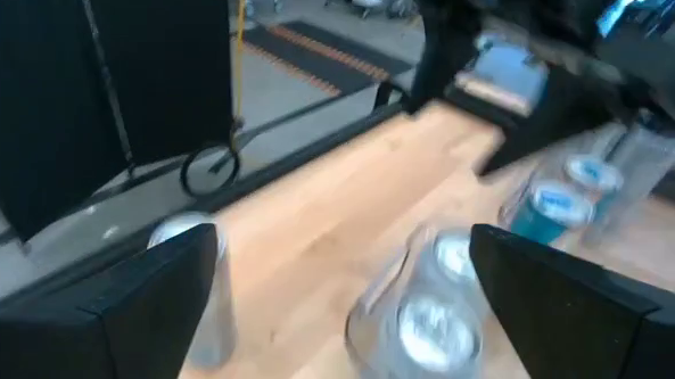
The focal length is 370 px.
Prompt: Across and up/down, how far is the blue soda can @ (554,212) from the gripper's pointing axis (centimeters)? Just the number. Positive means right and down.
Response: [19.2, 7.7]

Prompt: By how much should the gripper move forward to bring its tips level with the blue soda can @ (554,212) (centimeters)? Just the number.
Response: 18.4

